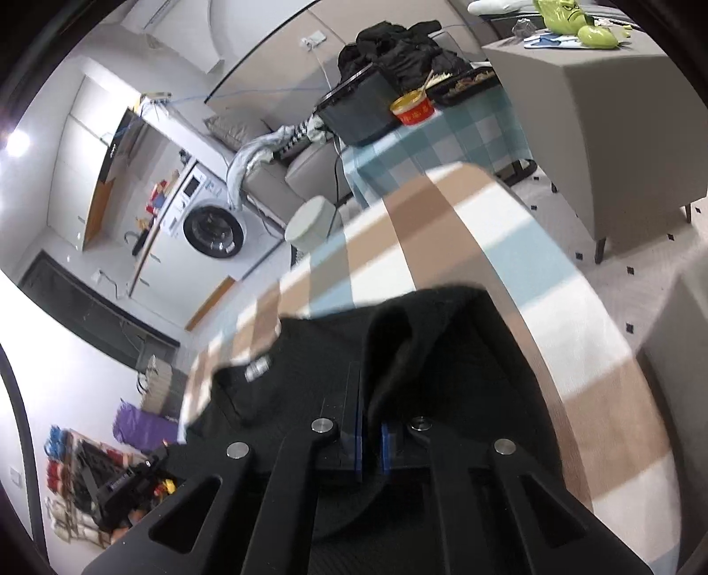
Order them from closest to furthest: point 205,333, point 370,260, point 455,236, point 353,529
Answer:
1. point 353,529
2. point 455,236
3. point 370,260
4. point 205,333

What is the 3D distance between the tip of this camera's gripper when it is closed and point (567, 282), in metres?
0.148

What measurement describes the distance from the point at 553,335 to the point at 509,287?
5.0 cm

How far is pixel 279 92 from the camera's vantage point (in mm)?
1641

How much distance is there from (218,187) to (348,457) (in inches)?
80.30

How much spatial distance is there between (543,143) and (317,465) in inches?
28.81

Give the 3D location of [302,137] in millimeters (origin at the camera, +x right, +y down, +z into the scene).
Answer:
(-378, -1043, 1418)

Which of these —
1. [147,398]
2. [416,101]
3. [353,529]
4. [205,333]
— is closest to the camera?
[353,529]

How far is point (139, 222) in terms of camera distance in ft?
6.923

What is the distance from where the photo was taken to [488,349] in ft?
0.485

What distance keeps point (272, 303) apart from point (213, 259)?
2.095 metres

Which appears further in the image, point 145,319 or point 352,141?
point 145,319

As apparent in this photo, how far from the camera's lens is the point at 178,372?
4.820ft

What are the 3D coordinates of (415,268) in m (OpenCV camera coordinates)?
(0.049, -0.035, 0.247)

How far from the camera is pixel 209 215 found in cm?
168.5

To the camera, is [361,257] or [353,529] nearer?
[353,529]

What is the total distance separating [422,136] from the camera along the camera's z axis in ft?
2.212

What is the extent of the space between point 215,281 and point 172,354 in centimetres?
136.3

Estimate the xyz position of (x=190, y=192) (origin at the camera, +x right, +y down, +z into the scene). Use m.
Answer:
(-1.252, -0.832, 1.559)

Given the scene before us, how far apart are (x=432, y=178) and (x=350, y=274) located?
0.159 m

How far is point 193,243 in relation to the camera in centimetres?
184.3

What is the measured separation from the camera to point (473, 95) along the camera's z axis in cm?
55.7

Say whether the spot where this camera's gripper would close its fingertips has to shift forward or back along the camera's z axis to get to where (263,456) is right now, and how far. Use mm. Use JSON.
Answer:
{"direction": "back", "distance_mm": 58}

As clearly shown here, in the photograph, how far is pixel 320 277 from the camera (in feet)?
1.150

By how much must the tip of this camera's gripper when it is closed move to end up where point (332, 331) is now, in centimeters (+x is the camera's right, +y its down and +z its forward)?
(-3.1, -1.2, 13.5)

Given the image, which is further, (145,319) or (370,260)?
(145,319)

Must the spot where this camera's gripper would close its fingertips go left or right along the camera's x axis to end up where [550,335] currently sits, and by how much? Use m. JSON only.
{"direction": "right", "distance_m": 0.116}
